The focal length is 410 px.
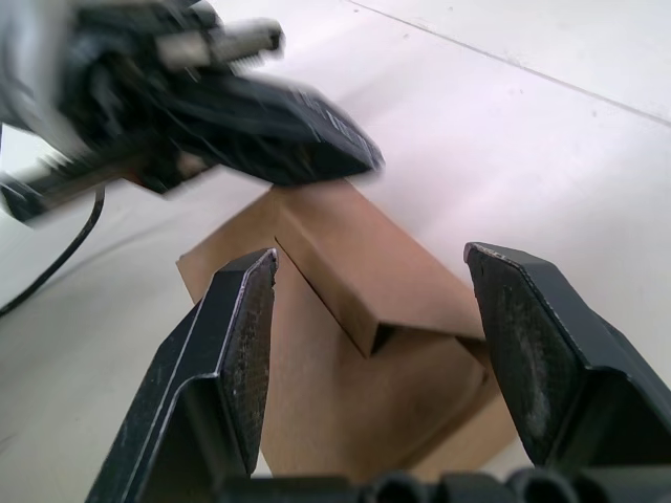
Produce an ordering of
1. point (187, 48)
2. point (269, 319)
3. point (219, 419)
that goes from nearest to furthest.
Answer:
1. point (219, 419)
2. point (269, 319)
3. point (187, 48)

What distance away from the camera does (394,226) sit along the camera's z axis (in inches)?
5.34

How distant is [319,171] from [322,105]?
2.1 cm

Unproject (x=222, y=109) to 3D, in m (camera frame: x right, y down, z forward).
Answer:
(-0.034, -0.041, 0.121)

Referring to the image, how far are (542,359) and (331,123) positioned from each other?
0.278 ft

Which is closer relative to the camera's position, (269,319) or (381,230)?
(269,319)

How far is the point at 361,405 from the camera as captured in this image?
3.92 inches

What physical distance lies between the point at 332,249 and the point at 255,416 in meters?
0.059

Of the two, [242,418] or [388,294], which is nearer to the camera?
[242,418]

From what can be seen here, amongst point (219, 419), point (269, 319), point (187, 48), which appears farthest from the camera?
point (187, 48)

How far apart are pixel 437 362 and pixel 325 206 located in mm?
63

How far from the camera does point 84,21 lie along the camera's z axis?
0.124 meters

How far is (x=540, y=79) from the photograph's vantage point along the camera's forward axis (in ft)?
0.834

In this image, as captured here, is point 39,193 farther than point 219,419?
Yes

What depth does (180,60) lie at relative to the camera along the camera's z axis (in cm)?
13.1

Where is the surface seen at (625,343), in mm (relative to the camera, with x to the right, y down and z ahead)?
(43, 14, 61)

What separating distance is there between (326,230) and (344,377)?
0.151ft

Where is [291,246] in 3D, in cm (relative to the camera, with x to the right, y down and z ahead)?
(-1.5, -0.1, 13.3)

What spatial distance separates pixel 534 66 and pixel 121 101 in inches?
9.73

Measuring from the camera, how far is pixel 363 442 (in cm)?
9.5

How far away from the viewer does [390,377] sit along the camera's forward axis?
101mm

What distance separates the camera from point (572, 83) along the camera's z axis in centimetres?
24.4

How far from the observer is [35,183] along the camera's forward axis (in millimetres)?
115
